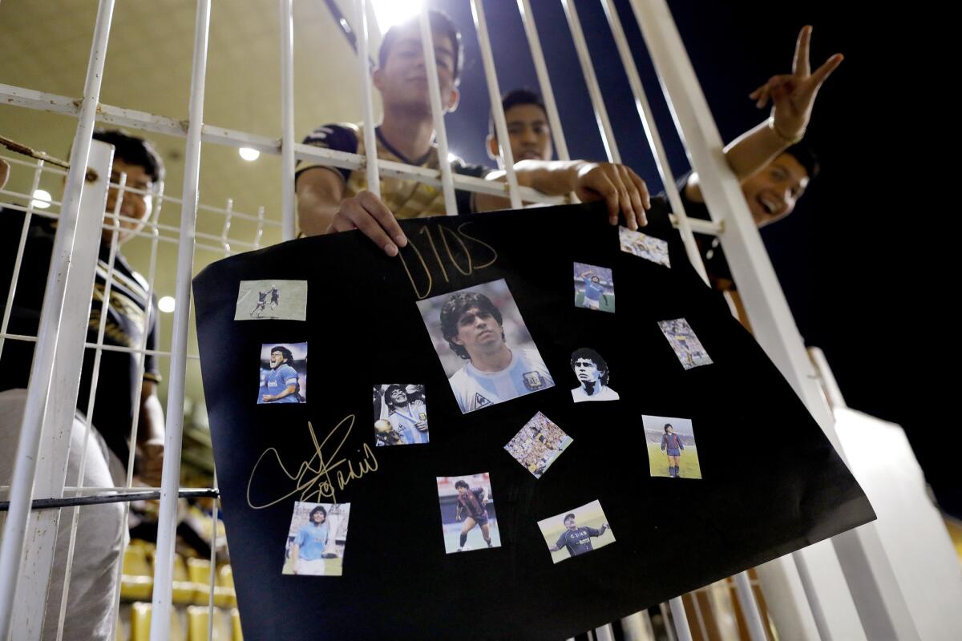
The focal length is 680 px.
- Determine the physical width of the soccer player photo seen at (484, 345).
A: 0.059m B: 0.165m C: 0.083m D: 0.117m
- D
- Determine the physical width of the photo of player in dark blue jersey seen at (467, 514).
A: 0.059m B: 0.041m
- A
- Tell me the distance from the viewpoint to the photo of player on grass field seen at (576, 531).
A: 0.412m B: 0.765m C: 0.120m D: 0.222m
- B
- Say which is more distant from the camera: the soccer player photo seen at (484, 345) or the photo of player in dark blue jersey seen at (467, 514).
A: the photo of player in dark blue jersey B: the soccer player photo
- B
- What's your best estimate of how long the photo of player on grass field seen at (576, 531) is?
A: 0.131m B: 0.041m C: 0.074m D: 0.023m
- C
